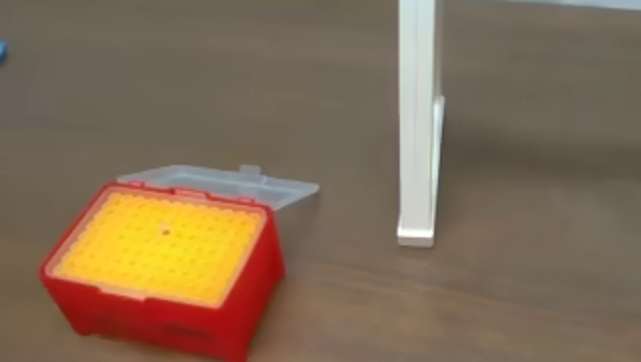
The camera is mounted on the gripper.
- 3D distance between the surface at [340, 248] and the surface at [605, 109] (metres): 0.269
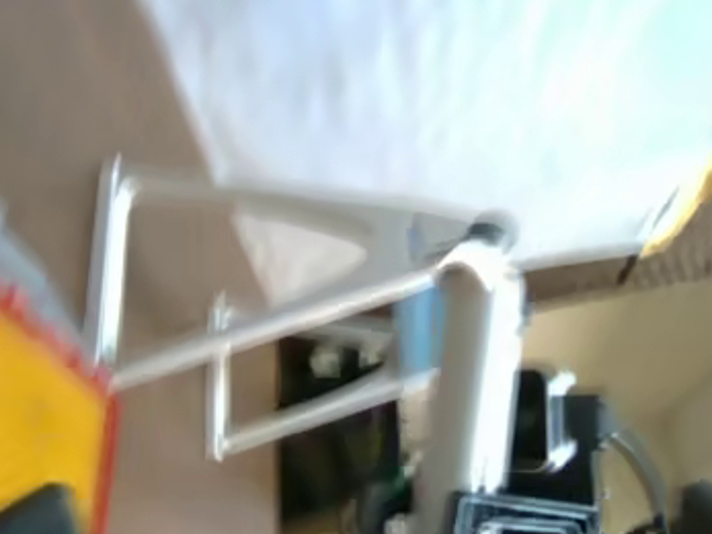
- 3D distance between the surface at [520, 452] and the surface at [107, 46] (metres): 0.445
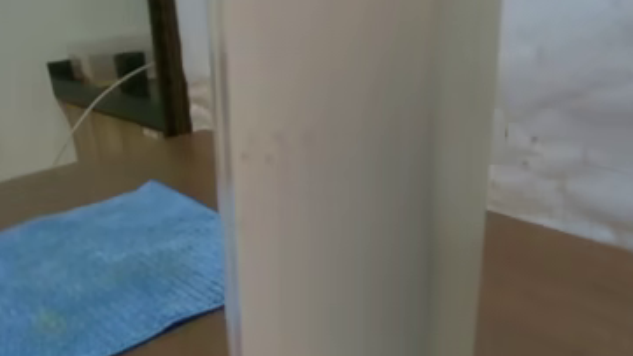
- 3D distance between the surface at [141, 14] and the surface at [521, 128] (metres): 1.568
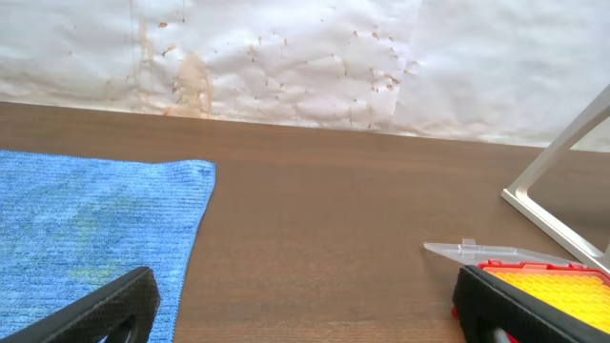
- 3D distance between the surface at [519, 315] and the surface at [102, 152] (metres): 0.508
